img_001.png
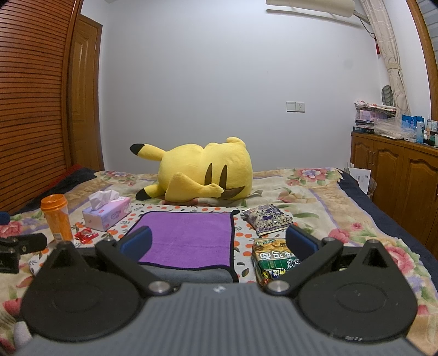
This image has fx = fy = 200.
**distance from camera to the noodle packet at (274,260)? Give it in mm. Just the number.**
350

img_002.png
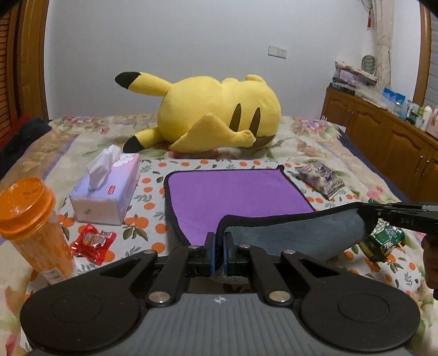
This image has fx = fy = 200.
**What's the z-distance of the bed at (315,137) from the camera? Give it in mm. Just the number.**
882

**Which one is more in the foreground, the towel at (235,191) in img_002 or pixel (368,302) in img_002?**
pixel (368,302) in img_002

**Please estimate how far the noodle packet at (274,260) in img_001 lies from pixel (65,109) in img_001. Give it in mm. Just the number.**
1221

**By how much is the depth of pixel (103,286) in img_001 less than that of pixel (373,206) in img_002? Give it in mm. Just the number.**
181

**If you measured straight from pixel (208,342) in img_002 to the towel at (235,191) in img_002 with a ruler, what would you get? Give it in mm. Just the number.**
381

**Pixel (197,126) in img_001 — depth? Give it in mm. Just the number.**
1812

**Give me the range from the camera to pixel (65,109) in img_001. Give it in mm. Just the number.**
845

